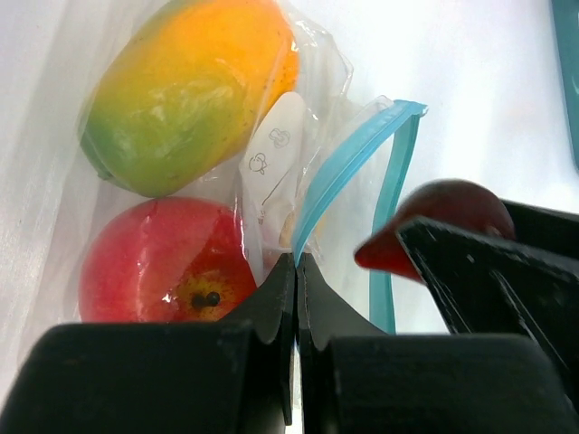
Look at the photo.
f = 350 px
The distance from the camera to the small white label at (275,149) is 16 cm.
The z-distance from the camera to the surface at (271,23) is 15 cm.
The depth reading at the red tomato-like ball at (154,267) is 13 cm.
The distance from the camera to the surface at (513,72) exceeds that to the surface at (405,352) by 32 cm.
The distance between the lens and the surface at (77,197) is 16 cm.
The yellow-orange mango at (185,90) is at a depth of 13 cm.
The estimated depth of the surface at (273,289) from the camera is 10 cm.
